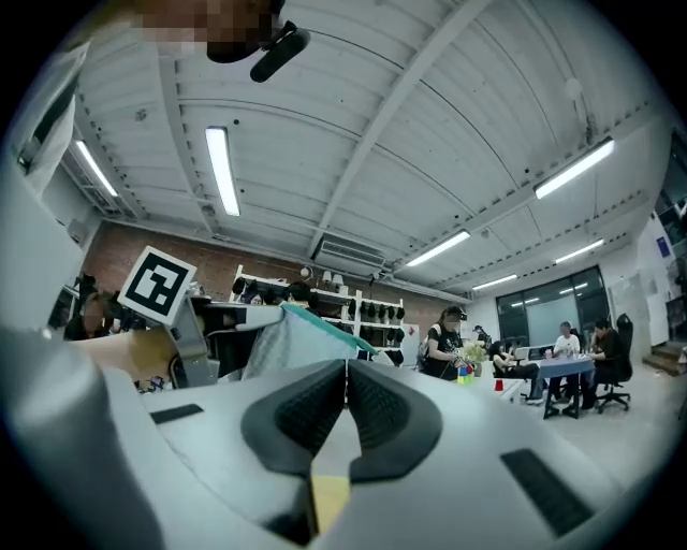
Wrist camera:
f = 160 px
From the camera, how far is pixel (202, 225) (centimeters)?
252.5 centimeters.
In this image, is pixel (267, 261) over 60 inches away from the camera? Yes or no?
Yes.
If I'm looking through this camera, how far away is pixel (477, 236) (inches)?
96.0 inches.
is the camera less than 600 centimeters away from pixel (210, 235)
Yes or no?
Yes.
